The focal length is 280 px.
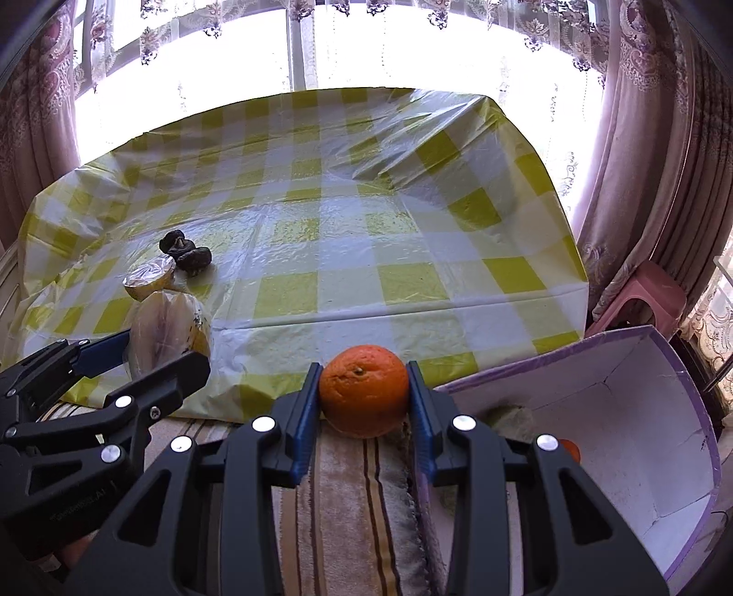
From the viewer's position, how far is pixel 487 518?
0.143 feet

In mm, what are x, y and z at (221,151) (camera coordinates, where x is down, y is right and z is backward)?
(-338, -320, -509)

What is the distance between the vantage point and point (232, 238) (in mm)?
327

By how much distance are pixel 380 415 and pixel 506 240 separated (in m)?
0.29

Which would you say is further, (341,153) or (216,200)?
(341,153)

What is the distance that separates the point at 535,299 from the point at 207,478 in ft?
0.92

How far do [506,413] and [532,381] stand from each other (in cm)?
3.8

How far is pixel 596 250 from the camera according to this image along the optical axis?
781 mm

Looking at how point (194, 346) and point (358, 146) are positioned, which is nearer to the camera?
point (194, 346)

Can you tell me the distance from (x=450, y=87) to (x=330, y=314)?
71.4 cm

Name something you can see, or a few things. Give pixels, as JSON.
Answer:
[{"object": "purple-rimmed white box", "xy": [632, 412]}, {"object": "pink stool", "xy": [642, 293]}, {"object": "small orange fruit", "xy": [569, 449]}]

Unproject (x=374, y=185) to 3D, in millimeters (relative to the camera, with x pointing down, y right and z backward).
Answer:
(-186, 15, -424)

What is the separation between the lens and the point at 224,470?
63mm

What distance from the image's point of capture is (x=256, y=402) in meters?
0.18

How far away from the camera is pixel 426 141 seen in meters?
0.37

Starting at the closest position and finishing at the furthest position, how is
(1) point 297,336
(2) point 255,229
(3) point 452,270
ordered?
(1) point 297,336 → (3) point 452,270 → (2) point 255,229

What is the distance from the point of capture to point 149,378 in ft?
0.28

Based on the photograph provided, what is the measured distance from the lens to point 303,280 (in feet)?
0.86
